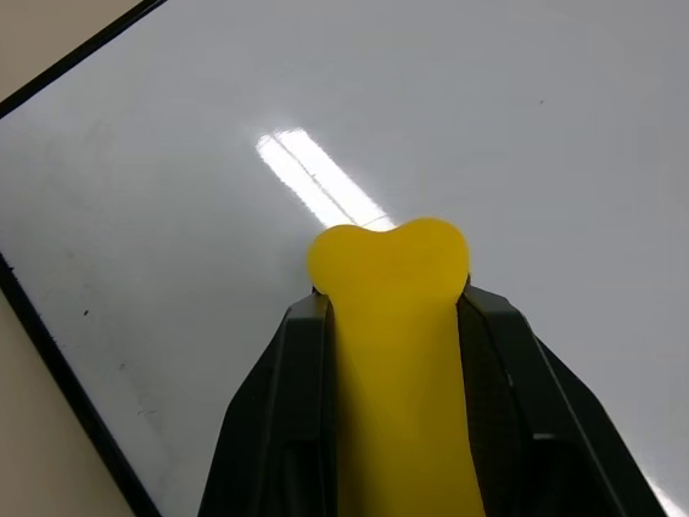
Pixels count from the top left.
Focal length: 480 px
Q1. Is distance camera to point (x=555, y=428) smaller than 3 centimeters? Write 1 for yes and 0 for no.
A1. 0

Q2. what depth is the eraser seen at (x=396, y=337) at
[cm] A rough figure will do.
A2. 9 centimeters.

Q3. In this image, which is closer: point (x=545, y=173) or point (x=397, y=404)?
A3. Point (x=397, y=404).

